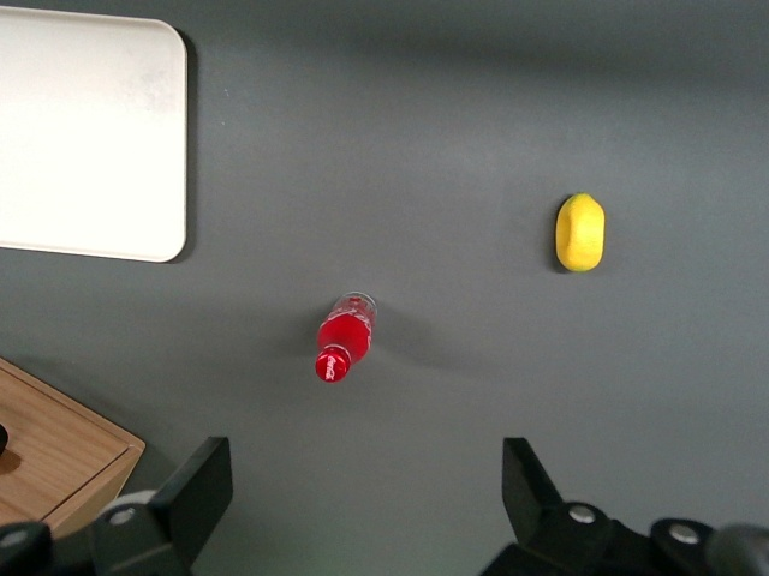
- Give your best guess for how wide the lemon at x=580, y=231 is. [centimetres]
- 5.4 centimetres.
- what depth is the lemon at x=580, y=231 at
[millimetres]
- 504 millimetres.
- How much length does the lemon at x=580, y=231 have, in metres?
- 0.087 metres.
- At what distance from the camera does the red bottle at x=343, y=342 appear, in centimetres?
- 41.4 centimetres.
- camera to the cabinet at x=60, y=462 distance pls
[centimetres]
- 51.9 centimetres.
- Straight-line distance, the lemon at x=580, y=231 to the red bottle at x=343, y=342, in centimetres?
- 28.8 centimetres.
